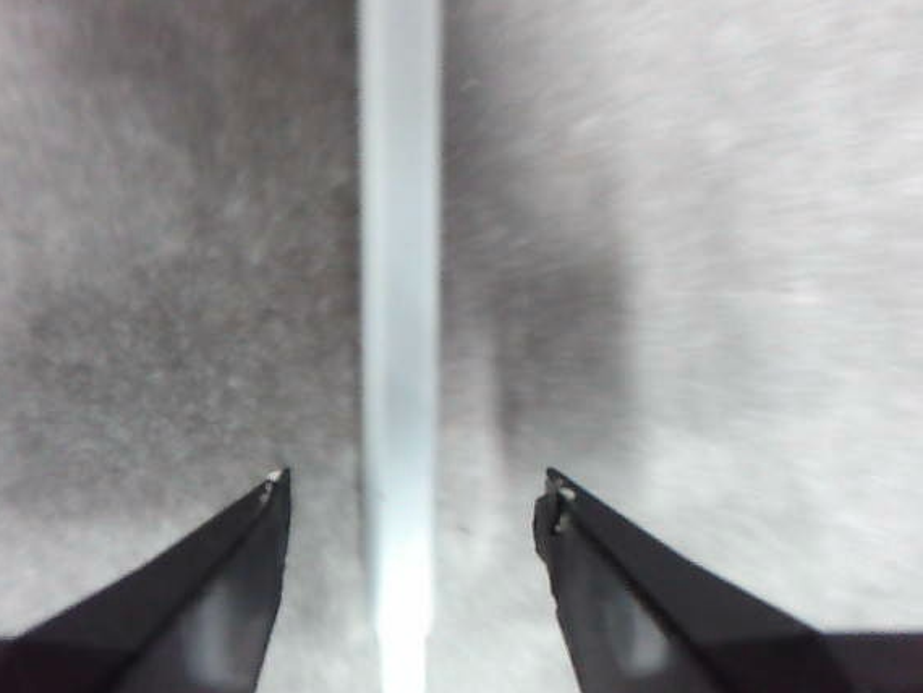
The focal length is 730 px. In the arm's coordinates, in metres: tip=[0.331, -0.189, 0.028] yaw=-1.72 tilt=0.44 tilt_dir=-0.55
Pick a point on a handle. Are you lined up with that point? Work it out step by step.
Handle: at (400, 365)
Where the gripper would land: (414, 494)
Offset right in the image ≈ -0.004 m
Offset up in the image ≈ 0.024 m
Image right, in the arm's axes = (cos(yaw), sin(yaw)) = (cos(-1.72), sin(-1.72)) = (-0.149, -0.989)
Image up, in the arm's axes = (-sin(yaw), cos(yaw)) = (0.989, -0.149)
Move = offset right * image right + offset up * image up = -0.004 * (-0.149, -0.989) + 0.024 * (0.989, -0.149) = (0.024, 0.000) m
New position = tip + move = (0.331, -0.189) + (0.024, 0.000) = (0.355, -0.189) m
Length of the move = sqrt(0.024^2 + 0.000^2) = 0.024 m
Lined up (within 0.02 m)? 0.024 >= 0.02, so no
